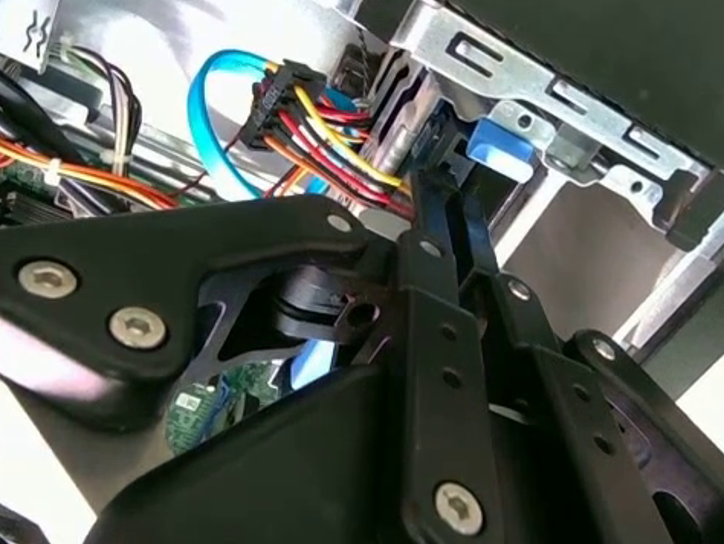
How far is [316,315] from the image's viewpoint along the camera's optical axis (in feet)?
0.371

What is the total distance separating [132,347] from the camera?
0.230 feet

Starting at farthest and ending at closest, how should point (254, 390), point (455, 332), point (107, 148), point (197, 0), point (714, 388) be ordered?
1. point (714, 388)
2. point (254, 390)
3. point (107, 148)
4. point (197, 0)
5. point (455, 332)

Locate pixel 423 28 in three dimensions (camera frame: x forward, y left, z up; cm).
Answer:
(12.1, -1.3, 5.0)

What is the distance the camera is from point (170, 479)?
2.49 inches

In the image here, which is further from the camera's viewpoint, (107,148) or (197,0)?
(107,148)

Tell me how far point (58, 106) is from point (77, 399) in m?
0.265

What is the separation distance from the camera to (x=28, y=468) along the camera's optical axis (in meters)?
0.071

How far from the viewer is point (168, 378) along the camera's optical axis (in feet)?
0.231

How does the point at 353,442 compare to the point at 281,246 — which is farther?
the point at 281,246

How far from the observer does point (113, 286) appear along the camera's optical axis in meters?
0.076

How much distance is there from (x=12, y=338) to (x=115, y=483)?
0.063ft

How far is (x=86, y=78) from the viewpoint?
28.6cm

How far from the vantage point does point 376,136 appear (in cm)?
19.6

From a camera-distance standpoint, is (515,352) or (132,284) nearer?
(132,284)

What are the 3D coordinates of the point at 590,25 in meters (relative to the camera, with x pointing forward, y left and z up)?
(0.116, -0.046, 0.049)

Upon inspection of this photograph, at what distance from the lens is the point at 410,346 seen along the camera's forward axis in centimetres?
8.8

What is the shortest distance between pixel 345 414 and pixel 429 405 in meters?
0.011

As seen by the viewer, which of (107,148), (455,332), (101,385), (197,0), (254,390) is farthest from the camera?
(254,390)

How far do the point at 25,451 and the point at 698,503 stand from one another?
9.4 centimetres

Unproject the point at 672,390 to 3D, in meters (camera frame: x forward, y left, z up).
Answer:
(0.168, -0.088, -0.034)

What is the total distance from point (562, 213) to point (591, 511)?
20.7cm

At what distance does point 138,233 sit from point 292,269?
2.8cm
